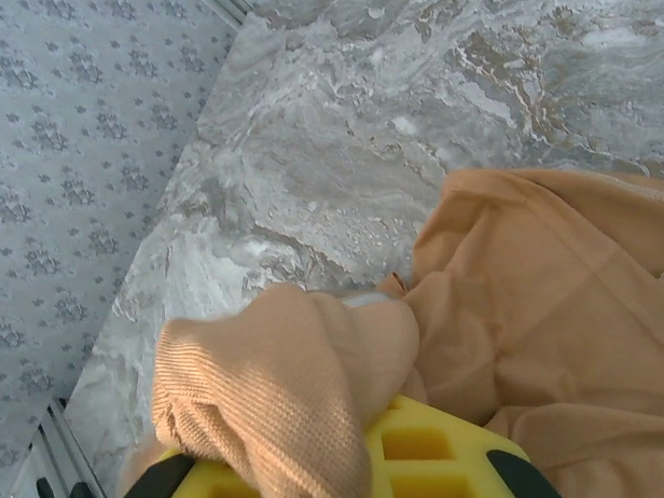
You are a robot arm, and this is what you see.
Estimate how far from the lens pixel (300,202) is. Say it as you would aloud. Forty-two centimetres.
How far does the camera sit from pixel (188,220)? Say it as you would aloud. Fifty-seven centimetres.
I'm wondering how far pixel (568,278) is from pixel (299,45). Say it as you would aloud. Forty-six centimetres.
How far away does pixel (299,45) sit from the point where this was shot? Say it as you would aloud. Fifty-five centimetres.
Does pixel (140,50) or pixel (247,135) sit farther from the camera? Pixel (140,50).
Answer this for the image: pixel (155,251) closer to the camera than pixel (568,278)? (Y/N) N.
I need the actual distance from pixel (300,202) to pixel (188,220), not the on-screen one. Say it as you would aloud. Twenty-two centimetres.
